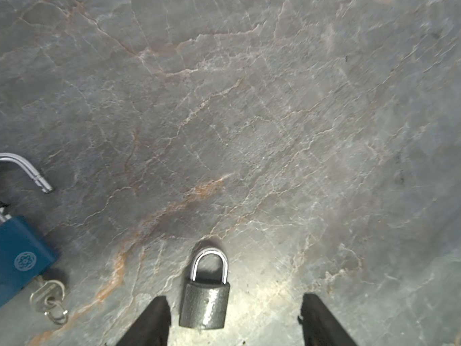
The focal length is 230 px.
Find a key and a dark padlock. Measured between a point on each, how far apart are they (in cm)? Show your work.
Key: pixel (46, 298), depth ≈ 14.0 cm
Dark padlock: pixel (204, 309), depth ≈ 15.4 cm
Offset in the image plane ≈ 9.7 cm
Depth offset = 15.4 - 14.0 = 1.4 cm
Distance = sqrt(offset in the image plane^2 + depth offset^2) = sqrt(9.7^2 + 1.4^2) = 9.8 cm
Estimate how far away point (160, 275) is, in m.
0.162
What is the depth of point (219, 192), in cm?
17.3
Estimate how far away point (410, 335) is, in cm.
20.3
